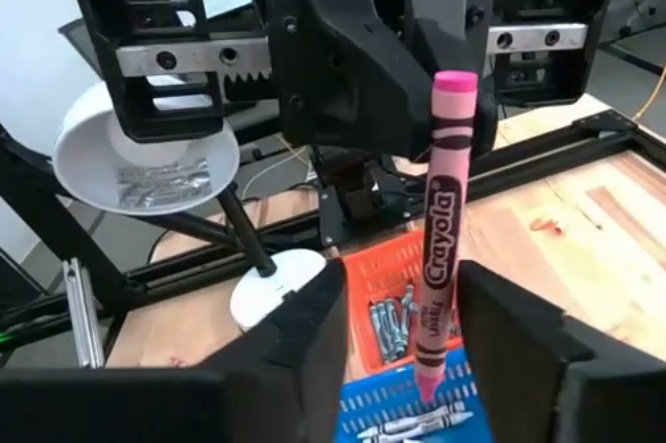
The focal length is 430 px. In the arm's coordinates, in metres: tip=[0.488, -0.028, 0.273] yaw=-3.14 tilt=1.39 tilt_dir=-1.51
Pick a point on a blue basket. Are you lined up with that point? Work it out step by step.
Blue basket: pixel (380, 398)
Where the gripper would land if lowered straight down: below the picture
Error right in the picture: about -0.072 m
Error up in the picture: about 0.130 m
Picture right, in the arm's axes = (cos(yaw), sin(yaw)) = (cos(-3.14), sin(-3.14)) = (-1.000, -0.002)
Picture up, in the arm's axes = (-sin(yaw), cos(yaw)) = (0.002, -1.000)
Move = error right * picture right + error up * picture up = -0.072 * (-1.000, -0.002) + 0.130 * (0.002, -1.000) = (0.072, -0.130) m
Goal = tip + move = (0.488, -0.028) + (0.072, -0.130) = (0.560, -0.158) m
Distance to move = sqrt(0.072^2 + (-0.130)^2) = 0.149 m
Lined up (within 0.02 m)? 0.149 >= 0.02, so no
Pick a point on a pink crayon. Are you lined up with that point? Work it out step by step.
Pink crayon: pixel (457, 84)
Where the gripper would land if lowered straight down: below the picture
Error right in the picture: about 0.020 m
Error up in the picture: about 0.003 m
Picture right, in the arm's axes = (cos(yaw), sin(yaw)) = (cos(-3.14), sin(-3.14)) = (-1.000, -0.002)
Picture up, in the arm's axes = (-sin(yaw), cos(yaw)) = (0.002, -1.000)
Move = error right * picture right + error up * picture up = 0.020 * (-1.000, -0.002) + 0.003 * (0.002, -1.000) = (-0.020, -0.003) m
Goal = tip + move = (0.488, -0.028) + (-0.020, -0.003) = (0.468, -0.031) m
Distance to move = sqrt((-0.020)^2 + (-0.003)^2) = 0.02022 m
Lined up (within 0.02 m)? 0.02022 >= 0.02, so no
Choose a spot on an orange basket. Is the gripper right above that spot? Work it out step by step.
Orange basket: pixel (382, 265)
Where the gripper would land if lowered straight down: below the picture
Error right in the picture: about -0.064 m
Error up in the picture: about 0.286 m
Picture right, in the arm's axes = (cos(yaw), sin(yaw)) = (cos(-3.14), sin(-3.14)) = (-1.000, -0.002)
Picture up, in the arm's axes = (-sin(yaw), cos(yaw)) = (0.002, -1.000)
Move = error right * picture right + error up * picture up = -0.064 * (-1.000, -0.002) + 0.286 * (0.002, -1.000) = (0.065, -0.286) m
Goal = tip + move = (0.488, -0.028) + (0.065, -0.286) = (0.553, -0.314) m
Distance to move = sqrt(0.065^2 + (-0.286)^2) = 0.293 m
Lined up (within 0.02 m)? 0.293 >= 0.02, so no
